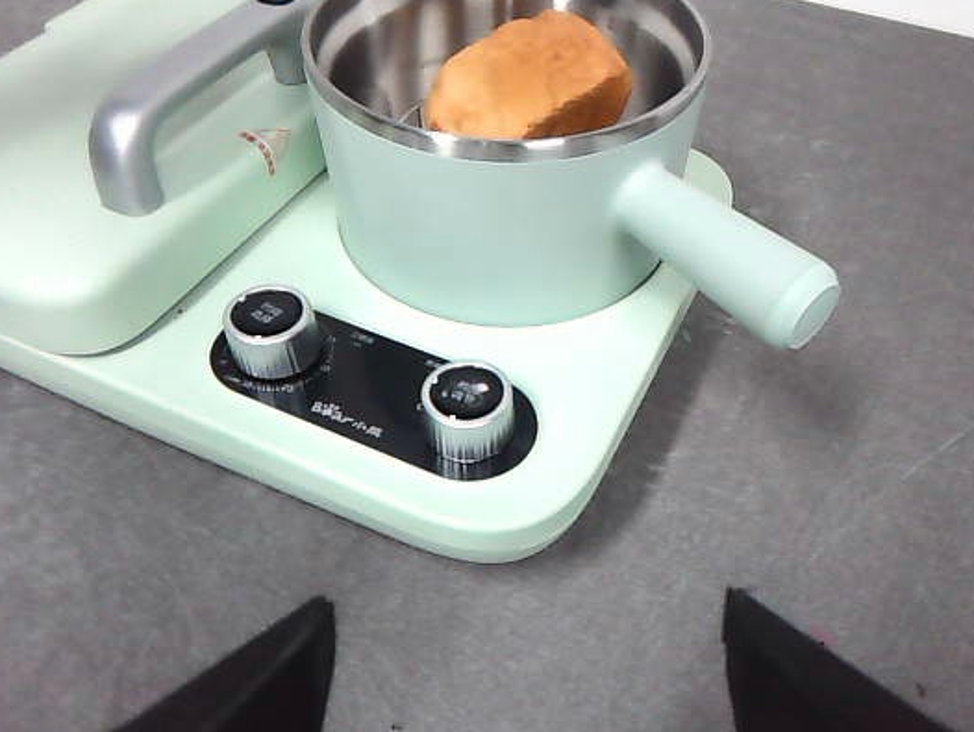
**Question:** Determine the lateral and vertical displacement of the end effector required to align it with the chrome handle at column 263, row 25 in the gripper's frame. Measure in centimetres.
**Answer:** 11.2 cm left and 10.0 cm up in the gripper frame.

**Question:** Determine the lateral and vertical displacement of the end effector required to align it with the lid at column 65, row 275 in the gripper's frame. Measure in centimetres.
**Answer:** 17.1 cm left and 1.0 cm up in the gripper frame.

